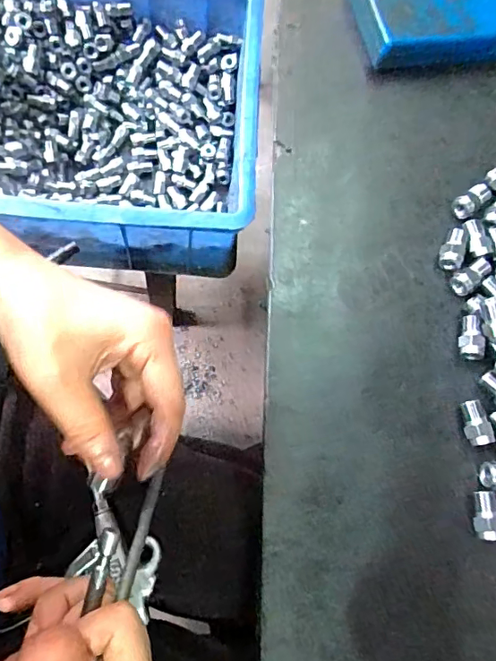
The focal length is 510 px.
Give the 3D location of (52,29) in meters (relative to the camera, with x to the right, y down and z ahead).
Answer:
(-0.214, -0.330, 0.557)

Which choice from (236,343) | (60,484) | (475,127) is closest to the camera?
(60,484)

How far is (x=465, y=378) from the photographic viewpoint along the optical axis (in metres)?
0.349

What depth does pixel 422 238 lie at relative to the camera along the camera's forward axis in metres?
0.378

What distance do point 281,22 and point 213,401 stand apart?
61.9cm

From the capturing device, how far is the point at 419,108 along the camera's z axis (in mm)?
418

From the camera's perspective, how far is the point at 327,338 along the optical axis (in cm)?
35.0

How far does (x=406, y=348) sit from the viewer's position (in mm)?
354

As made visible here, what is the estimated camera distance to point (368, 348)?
0.351 m

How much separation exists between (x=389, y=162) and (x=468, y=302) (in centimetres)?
12.6

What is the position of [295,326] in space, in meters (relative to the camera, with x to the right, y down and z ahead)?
(0.032, -0.003, 0.348)

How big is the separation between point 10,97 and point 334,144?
0.379 m

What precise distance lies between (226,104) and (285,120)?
0.227m

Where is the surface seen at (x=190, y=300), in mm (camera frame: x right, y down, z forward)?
(-109, -57, 958)

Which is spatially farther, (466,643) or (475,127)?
(475,127)

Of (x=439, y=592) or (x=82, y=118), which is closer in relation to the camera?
(x=439, y=592)

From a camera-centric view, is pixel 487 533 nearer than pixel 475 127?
Yes

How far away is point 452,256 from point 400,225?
0.044m

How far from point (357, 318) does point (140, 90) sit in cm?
41.9

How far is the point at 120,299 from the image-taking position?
0.251 metres

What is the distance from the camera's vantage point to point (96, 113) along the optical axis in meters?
0.593

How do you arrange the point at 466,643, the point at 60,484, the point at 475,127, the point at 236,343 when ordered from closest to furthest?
the point at 466,643
the point at 60,484
the point at 475,127
the point at 236,343

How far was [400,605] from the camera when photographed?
0.304 meters
